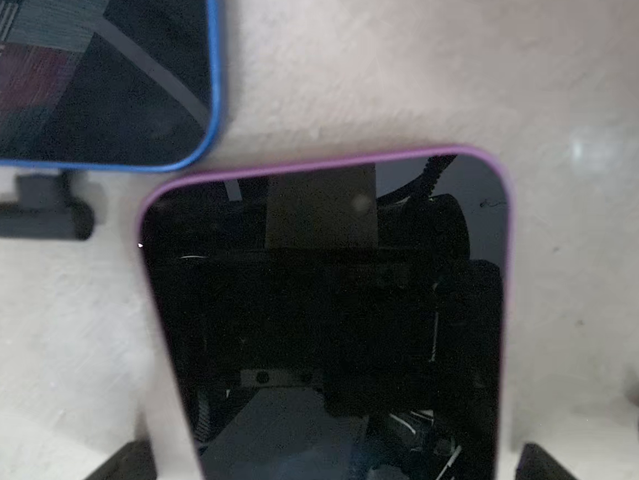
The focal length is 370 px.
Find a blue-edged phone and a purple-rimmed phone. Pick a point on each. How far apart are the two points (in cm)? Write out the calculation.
Blue-edged phone: pixel (17, 47), depth ≈ 6.2 cm
Purple-rimmed phone: pixel (326, 272), depth ≈ 8.1 cm
Gap across the image ≈ 6.3 cm
Depth gap = 8.1 − 6.2 = 1.9 cm
Total distance = √(gap across the image² + depth gap²) = √(6.3² + 1.9²) = 6.6 cm
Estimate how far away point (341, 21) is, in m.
0.067
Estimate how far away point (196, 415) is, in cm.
9.1
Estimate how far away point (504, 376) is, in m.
0.091
